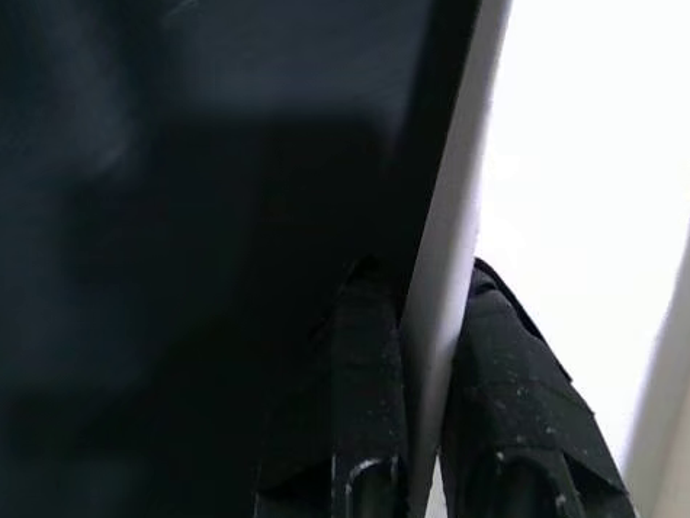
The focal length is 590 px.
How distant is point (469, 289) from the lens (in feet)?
0.255

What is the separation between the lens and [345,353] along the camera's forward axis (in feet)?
0.230

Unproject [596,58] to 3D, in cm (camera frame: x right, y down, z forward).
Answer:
(5.3, -4.2, 11.9)

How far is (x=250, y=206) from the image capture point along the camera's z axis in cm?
11.0

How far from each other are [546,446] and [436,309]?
0.066 ft

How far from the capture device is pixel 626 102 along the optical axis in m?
0.123

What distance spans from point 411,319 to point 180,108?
0.059m

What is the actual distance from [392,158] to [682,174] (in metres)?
0.068

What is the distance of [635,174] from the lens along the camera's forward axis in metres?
0.126

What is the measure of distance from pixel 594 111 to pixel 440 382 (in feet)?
0.259

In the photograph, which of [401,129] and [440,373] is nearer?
[440,373]

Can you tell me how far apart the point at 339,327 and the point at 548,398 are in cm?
2.5

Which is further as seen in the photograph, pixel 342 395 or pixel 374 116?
pixel 374 116

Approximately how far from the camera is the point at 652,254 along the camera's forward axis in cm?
12.9

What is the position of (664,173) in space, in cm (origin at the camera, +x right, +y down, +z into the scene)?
(7.0, -1.9, 12.6)

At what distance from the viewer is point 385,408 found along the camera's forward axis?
0.065 meters

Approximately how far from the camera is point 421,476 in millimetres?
76

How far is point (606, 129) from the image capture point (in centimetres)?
12.3

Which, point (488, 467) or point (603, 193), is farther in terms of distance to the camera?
point (603, 193)

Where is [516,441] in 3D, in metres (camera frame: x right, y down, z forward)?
(0.018, 0.019, 0.062)
